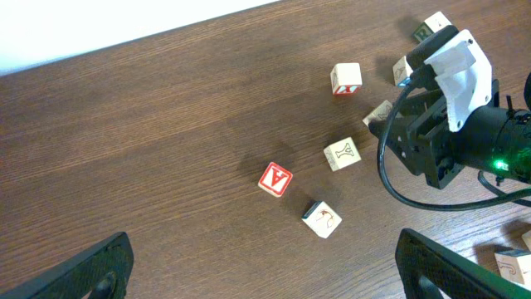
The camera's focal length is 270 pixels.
is the block at column 321, row 218 over 80 mm wide
(Y/N)
N
How wide does the red-faced cube at column 345, row 75 measure?
~38 mm
From this vantage point, how far off is the block at column 321, row 218?
~304 mm
Q: distance between the block at column 321, row 218 and the red-faced cube at column 345, row 75?
~183 mm
